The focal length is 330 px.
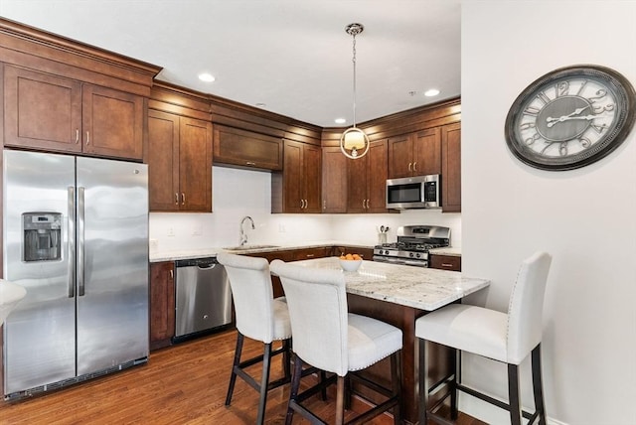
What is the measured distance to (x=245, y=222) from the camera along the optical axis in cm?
461

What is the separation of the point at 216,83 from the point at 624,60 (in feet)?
10.4

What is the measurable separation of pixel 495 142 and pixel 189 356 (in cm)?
313

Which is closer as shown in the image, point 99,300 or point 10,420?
point 10,420

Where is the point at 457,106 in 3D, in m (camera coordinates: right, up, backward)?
(1.64, 1.24, -3.90)

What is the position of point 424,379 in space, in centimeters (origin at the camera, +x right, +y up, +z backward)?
(57, -90, -178)

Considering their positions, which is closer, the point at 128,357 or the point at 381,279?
the point at 381,279

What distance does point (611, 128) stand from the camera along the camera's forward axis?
167 cm

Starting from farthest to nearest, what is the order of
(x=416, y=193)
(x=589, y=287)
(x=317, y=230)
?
(x=317, y=230)
(x=416, y=193)
(x=589, y=287)

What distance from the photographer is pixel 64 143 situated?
259 centimetres

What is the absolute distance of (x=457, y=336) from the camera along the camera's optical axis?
1.66 metres

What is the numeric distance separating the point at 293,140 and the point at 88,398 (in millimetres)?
3613

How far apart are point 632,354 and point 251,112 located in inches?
158

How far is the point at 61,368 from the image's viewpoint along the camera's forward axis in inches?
99.1

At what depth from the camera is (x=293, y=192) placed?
15.8 ft

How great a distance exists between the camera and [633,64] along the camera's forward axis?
5.40 ft

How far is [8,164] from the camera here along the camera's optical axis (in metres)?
2.32

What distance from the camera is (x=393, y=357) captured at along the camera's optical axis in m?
1.88

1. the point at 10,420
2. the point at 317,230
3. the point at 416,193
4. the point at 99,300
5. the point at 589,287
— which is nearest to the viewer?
the point at 589,287

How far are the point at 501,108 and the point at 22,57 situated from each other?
337cm

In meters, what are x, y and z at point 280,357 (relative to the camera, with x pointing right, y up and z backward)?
(-0.34, -1.34, -3.05)

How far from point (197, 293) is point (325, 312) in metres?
2.33
